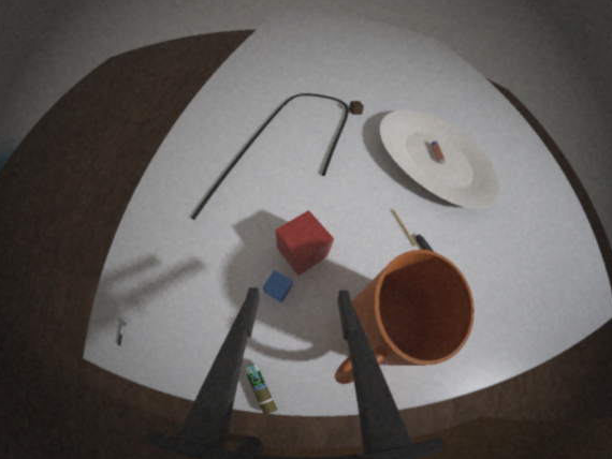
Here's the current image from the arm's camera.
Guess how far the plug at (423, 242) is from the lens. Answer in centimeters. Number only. 28.1
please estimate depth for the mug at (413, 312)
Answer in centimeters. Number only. 23.6
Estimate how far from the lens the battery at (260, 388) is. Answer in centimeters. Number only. 18.1
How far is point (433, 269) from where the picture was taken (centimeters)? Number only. 18.6
